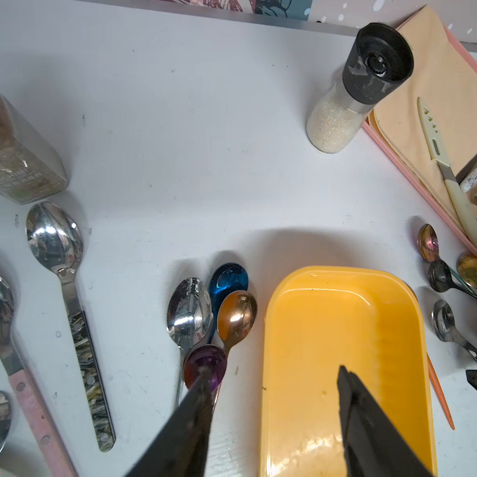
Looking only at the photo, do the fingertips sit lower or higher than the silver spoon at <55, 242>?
lower
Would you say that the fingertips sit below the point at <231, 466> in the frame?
no
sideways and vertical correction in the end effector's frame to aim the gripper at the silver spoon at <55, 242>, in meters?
0.197 m to the left, 0.026 m down
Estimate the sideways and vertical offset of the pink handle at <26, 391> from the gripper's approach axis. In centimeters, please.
21.0 cm to the left, 12.5 cm down
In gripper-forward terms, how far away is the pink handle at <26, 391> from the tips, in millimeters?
about 83 mm
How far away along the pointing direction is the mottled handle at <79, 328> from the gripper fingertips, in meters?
about 0.117 m
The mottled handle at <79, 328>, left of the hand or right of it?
left
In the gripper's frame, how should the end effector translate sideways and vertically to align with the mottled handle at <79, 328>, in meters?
0.177 m to the left, 0.093 m down
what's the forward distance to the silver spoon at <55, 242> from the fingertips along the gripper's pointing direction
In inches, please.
about 5.8 in
